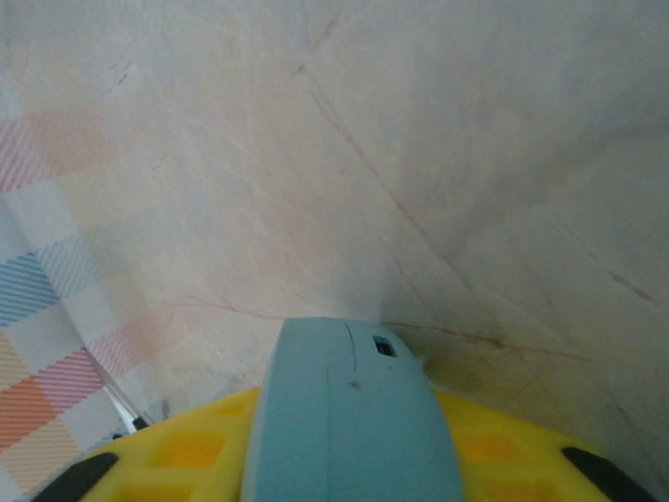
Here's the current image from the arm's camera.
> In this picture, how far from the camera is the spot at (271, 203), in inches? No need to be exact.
4
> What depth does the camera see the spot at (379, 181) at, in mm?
71
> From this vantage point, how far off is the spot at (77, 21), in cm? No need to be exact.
13
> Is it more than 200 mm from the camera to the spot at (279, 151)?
no
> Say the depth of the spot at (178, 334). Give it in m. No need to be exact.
0.21
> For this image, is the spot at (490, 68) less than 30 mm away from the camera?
no
